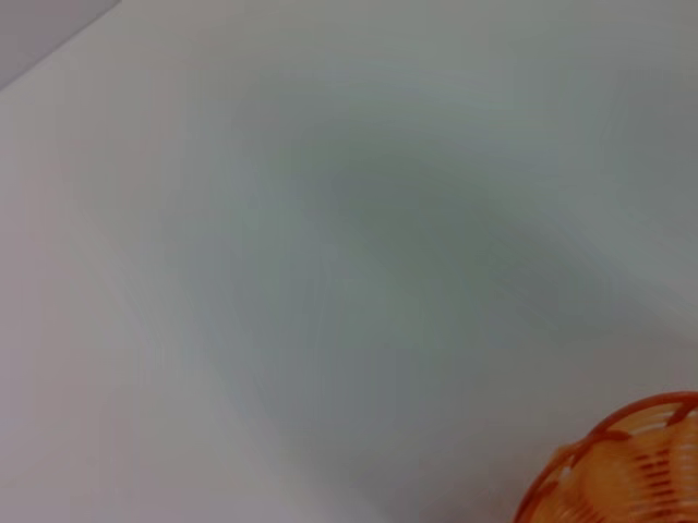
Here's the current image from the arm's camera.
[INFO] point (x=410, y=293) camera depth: 25.8 cm
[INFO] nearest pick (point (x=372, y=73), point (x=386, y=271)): point (x=386, y=271)
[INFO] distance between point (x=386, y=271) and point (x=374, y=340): 2.9 cm
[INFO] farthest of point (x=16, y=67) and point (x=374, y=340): point (x=16, y=67)
